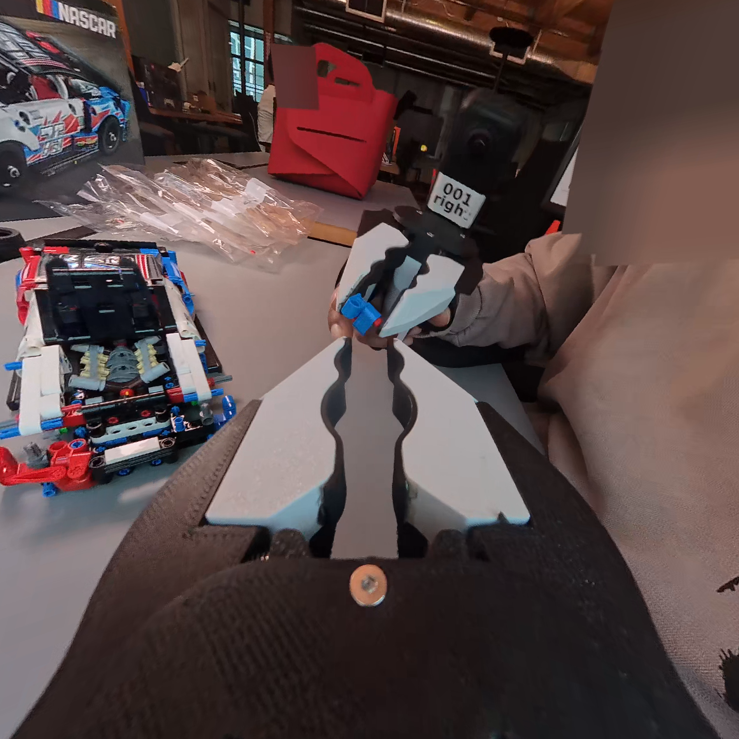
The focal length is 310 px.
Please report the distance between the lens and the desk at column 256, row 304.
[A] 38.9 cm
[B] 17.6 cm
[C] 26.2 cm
[A]
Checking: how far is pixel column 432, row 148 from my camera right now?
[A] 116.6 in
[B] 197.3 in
[B]
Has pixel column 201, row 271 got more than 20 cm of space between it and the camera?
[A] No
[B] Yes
[B]
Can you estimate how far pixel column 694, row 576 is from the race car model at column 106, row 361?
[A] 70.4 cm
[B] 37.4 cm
[B]
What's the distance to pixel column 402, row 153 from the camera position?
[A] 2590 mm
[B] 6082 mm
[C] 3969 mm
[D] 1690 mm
[C]
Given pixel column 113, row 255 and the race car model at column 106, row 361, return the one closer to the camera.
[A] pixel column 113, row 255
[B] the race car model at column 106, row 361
[B]
